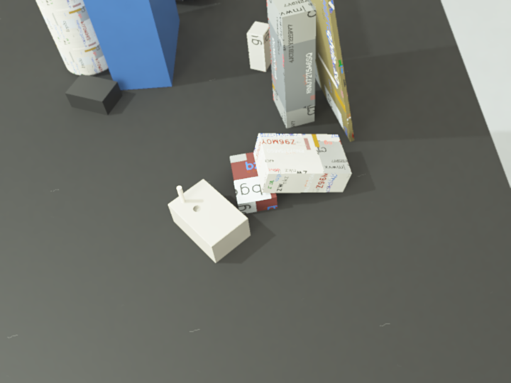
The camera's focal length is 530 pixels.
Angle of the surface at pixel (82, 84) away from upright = 90 deg
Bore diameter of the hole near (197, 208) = 0.8 centimeters
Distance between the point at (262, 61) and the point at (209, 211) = 22.7 centimeters
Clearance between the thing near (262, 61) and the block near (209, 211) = 19.1 centimeters
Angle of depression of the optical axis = 53 deg
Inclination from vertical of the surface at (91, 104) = 0 deg
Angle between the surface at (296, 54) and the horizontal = 90 deg
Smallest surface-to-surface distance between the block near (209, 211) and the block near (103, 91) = 17.3 centimeters
